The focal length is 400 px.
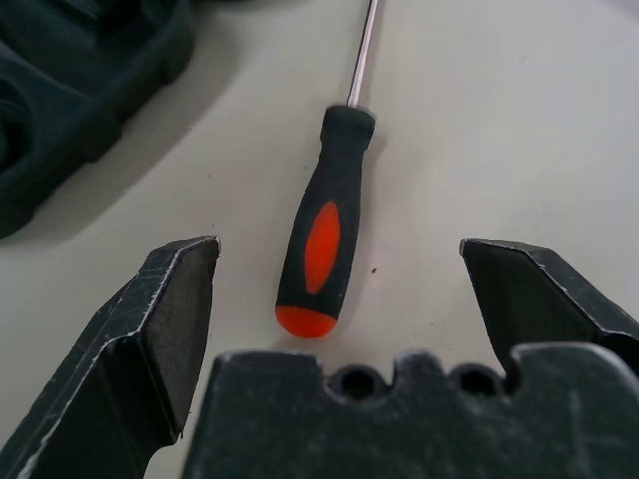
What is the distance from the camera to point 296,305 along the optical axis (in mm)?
134

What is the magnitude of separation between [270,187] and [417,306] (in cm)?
7.5

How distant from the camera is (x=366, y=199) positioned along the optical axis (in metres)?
0.164

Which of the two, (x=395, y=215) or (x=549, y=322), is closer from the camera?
(x=549, y=322)

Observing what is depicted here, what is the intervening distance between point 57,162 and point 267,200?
0.074 metres

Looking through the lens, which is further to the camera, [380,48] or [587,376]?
[380,48]

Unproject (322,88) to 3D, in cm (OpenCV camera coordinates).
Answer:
(0.3, -6.6, 17.5)

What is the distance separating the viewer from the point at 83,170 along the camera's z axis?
155 millimetres

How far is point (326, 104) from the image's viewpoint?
0.173 metres

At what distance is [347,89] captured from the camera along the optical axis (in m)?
0.176

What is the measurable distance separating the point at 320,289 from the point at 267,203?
0.147ft

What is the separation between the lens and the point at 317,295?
13.4cm

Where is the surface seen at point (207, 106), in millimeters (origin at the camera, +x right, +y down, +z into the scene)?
(-46, -56, 168)

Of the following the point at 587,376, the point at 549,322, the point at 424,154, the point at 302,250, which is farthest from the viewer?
the point at 424,154

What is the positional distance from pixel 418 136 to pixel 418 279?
0.064 meters

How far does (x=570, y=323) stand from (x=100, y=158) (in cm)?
16.5

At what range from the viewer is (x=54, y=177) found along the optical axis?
0.449ft

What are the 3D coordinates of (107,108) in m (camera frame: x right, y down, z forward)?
(-0.074, -0.046, 0.138)

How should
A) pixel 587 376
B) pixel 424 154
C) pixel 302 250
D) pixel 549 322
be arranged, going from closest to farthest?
pixel 587 376 → pixel 549 322 → pixel 302 250 → pixel 424 154

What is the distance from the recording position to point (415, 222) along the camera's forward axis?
0.163 metres

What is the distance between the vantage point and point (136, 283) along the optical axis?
6.8 cm

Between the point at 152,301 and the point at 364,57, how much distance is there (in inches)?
6.24
